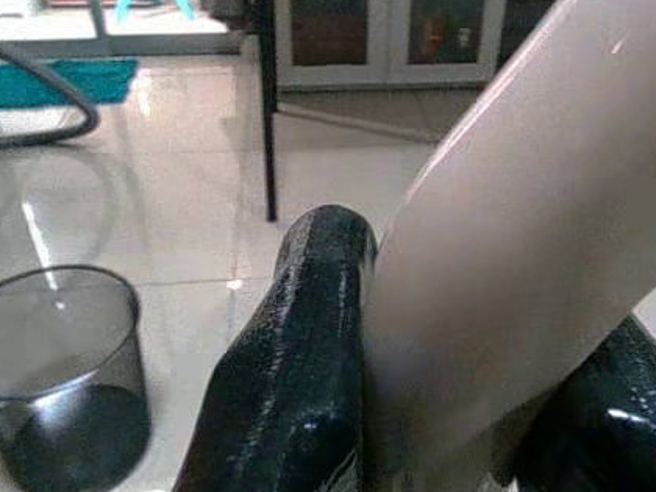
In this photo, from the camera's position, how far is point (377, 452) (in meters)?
0.07

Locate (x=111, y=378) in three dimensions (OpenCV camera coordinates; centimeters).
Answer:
(-27.3, 16.7, 84.4)

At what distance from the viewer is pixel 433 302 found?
59 mm

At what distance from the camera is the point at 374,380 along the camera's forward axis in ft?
0.21

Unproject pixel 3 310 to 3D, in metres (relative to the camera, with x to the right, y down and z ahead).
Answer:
(-0.444, 0.086, 0.918)

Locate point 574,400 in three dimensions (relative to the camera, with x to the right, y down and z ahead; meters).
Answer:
(0.024, 0.015, 0.061)

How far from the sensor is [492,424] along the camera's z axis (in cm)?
6.6

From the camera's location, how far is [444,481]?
70 mm

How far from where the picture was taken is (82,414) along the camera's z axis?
0.84 m

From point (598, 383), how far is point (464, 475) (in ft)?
0.06

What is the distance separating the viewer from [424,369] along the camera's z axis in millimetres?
62

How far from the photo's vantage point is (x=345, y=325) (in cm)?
6.1

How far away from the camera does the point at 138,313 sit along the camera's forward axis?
873 millimetres

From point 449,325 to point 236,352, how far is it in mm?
20
